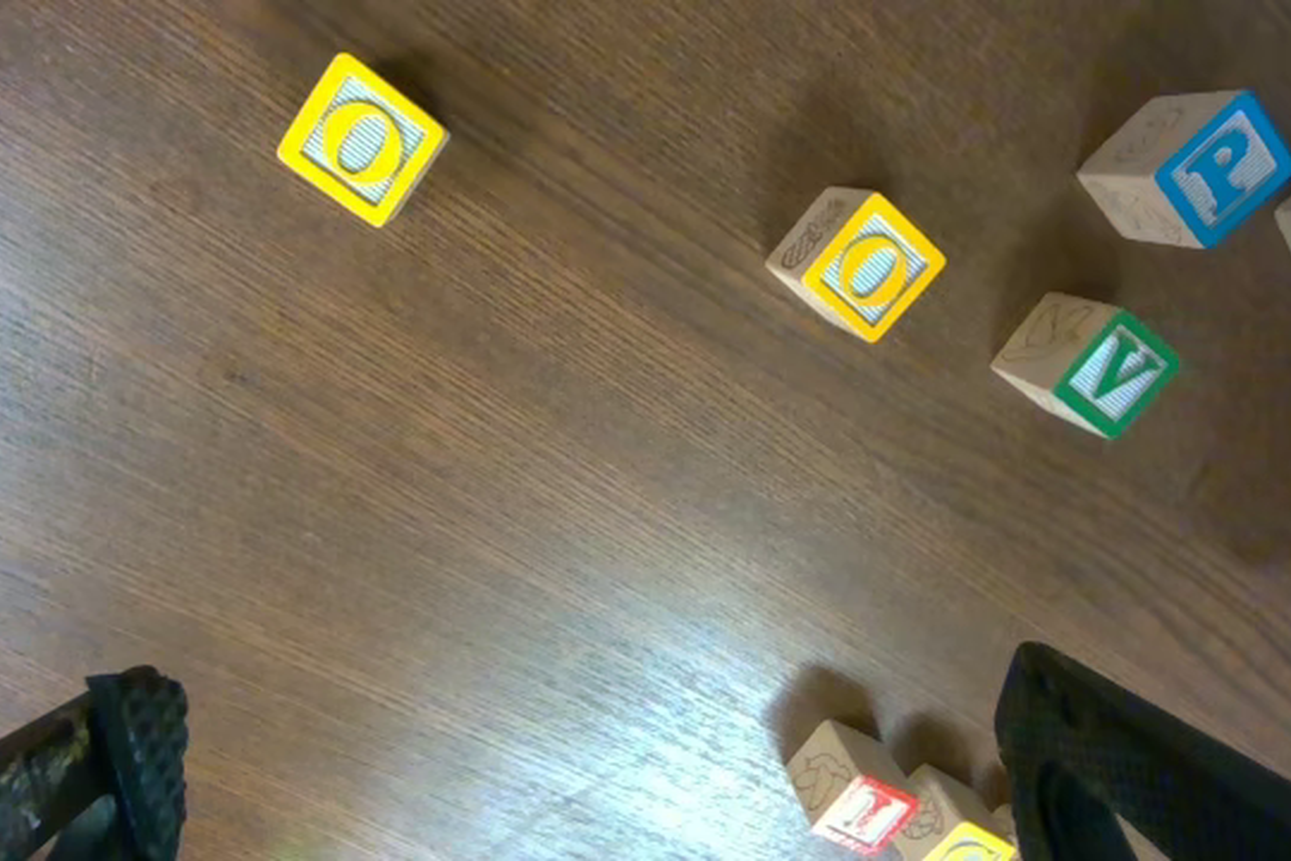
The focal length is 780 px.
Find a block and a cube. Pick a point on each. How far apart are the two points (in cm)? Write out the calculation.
Block: pixel (362, 144), depth ≈ 19.1 cm
Cube: pixel (1191, 166), depth ≈ 21.0 cm
Offset across the image ≈ 22.2 cm
Depth offset = 21.0 − 19.1 = 1.9 cm
Straight-line distance = √(offset across the image² + depth offset²) = √(22.2² + 1.9²) = 22.3 cm
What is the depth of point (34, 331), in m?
0.228
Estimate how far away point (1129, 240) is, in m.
0.248
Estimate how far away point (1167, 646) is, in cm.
30.3
